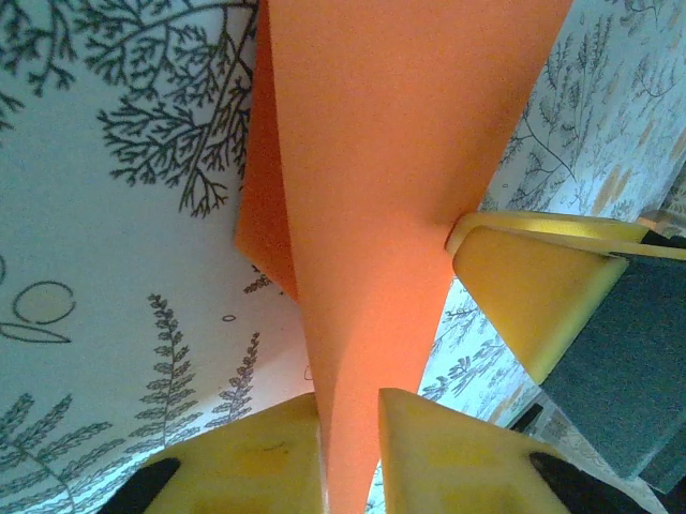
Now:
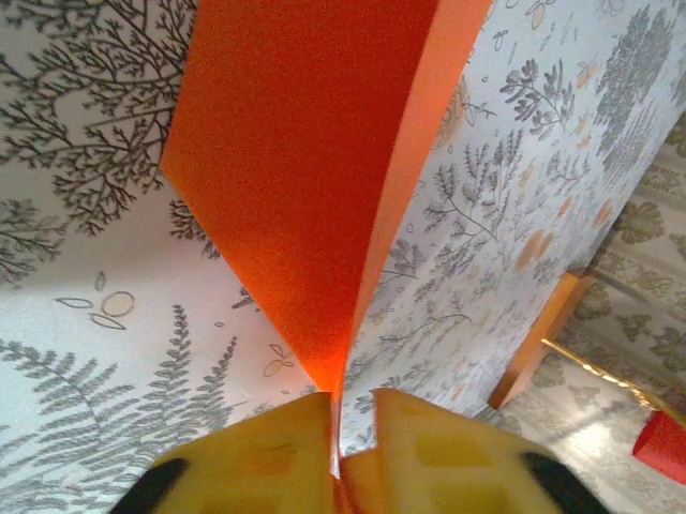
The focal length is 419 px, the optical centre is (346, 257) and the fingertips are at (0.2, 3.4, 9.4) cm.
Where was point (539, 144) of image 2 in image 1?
[628, 41]
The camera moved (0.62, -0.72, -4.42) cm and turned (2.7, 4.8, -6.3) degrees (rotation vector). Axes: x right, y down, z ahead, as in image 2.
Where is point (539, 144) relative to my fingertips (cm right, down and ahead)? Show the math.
Same point in image 1: (628, 41)
Lens distortion: small
Corrected for the turn = (628, 41) rotated by (-2.7, -4.8, 6.3) degrees = (594, 103)
Shift in x = 594 − 539 = 55 px
Pixels from centre = 594 − 346 = 248 px
Depth = (focal length × move right − pixels from centre × move ahead) ÷ shift = (419 × 0.62 − 248 × (-4.42)) ÷ 55 = (259.78 − (-1096.16)) ÷ 55 = 1355.94 ÷ 55 = 24.7 cm
Right of the camera ≈ 11.5 cm
Down from the camera ≈ -6.8 cm
From the fingertips = (right, down, depth) − fingertips = (11.5, -6.8, 24.7) − (0.2, 3.4, 9.4) = (11.3, -10.2, 15.3) cm
Between the fingers? no
